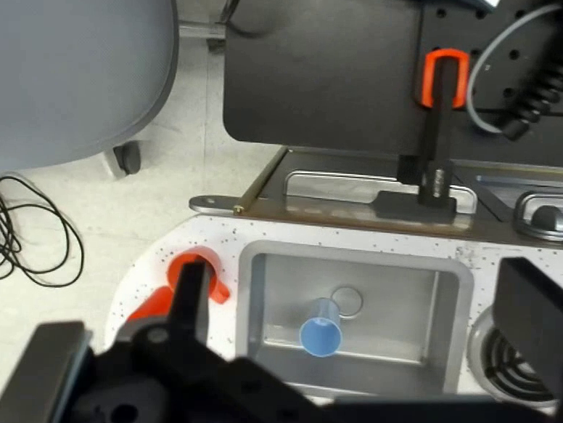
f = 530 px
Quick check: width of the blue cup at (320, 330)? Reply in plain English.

Best guess: 0.047 meters.

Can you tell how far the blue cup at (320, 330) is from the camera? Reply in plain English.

Looks like 0.629 meters.

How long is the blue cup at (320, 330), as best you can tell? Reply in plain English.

It's about 0.074 meters long.

